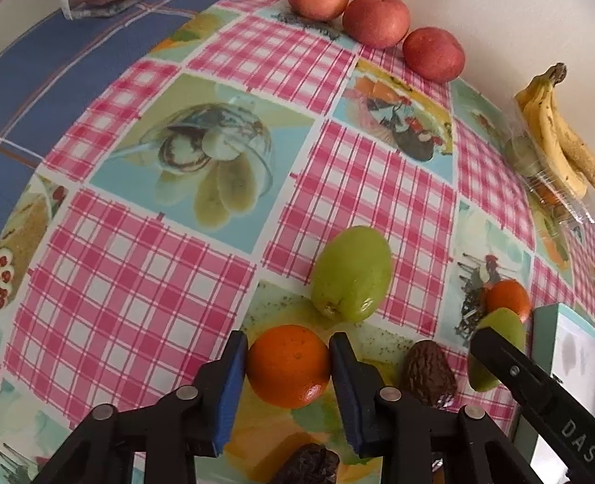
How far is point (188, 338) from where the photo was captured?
130 millimetres

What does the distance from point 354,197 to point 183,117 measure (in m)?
0.13

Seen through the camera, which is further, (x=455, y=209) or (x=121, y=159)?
(x=455, y=209)

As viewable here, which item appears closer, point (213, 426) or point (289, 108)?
point (213, 426)

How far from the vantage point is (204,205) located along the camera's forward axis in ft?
0.51

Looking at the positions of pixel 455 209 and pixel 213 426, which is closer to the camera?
pixel 213 426

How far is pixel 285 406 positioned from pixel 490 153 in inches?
12.82

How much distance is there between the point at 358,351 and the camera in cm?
15.1

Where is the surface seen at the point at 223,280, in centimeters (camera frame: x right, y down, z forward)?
(-3.9, 2.0, 14.5)

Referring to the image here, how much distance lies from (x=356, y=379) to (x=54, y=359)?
15.2 centimetres

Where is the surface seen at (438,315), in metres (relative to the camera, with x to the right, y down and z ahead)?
(0.097, 0.048, 0.174)

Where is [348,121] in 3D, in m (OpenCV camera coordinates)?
(0.040, -0.094, 0.207)

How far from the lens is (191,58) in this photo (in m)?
0.20

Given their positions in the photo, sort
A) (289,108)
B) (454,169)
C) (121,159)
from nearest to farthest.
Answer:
(121,159) < (289,108) < (454,169)

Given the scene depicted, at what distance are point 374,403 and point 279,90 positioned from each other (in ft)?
0.70

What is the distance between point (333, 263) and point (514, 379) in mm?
111

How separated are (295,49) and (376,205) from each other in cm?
16.9

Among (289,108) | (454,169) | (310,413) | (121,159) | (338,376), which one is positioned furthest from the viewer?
(454,169)

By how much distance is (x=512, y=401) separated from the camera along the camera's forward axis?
0.17 m

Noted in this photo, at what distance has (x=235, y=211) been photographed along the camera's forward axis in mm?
160

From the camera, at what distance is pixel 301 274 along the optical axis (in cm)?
15.8

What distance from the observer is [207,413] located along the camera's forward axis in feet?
0.21

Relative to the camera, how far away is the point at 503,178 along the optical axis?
0.25 m
